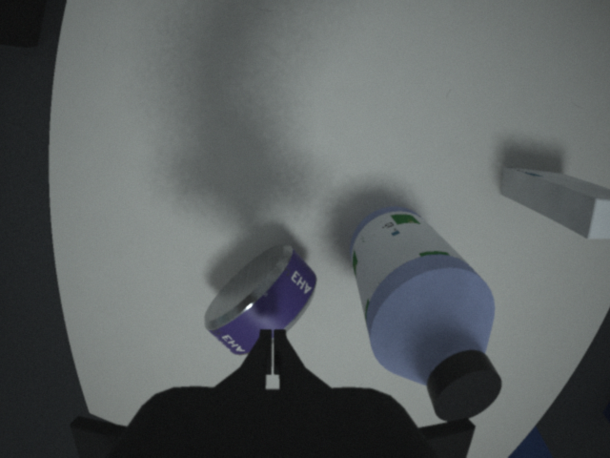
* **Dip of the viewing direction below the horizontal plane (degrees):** 72
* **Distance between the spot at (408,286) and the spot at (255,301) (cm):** 9.0
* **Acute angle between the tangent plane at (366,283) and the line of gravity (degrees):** 0
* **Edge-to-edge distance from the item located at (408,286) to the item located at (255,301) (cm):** 2.7
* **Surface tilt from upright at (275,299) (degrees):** 54
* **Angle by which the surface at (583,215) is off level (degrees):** 90
